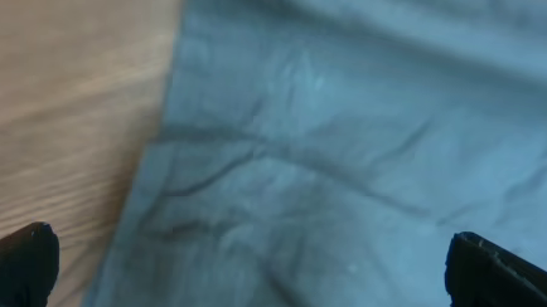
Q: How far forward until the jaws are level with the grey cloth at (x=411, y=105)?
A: roughly 7.1 inches
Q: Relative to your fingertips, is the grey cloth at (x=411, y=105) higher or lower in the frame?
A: higher
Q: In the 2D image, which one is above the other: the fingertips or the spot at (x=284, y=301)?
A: the fingertips
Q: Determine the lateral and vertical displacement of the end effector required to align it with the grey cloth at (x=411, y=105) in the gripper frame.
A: right by 4.2 inches; down by 2.1 inches
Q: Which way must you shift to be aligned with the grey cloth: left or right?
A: right
